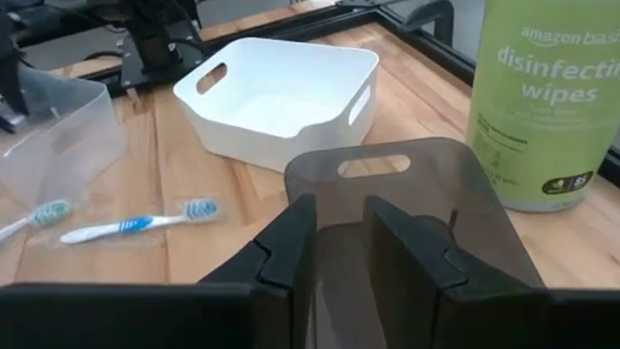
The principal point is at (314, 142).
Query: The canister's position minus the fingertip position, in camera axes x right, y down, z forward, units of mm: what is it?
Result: 149, -70, 121
